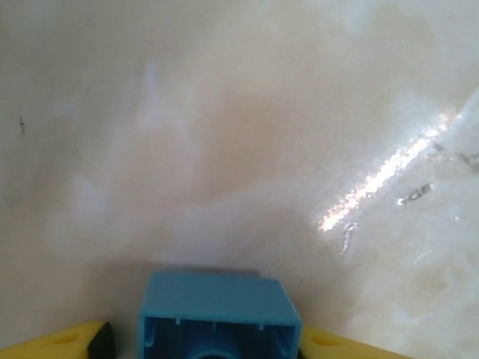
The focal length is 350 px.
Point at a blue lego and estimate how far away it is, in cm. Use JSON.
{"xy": [218, 335], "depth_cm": 7.5}
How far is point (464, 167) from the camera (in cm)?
8.2
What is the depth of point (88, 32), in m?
0.076
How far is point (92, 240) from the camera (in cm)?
8.8
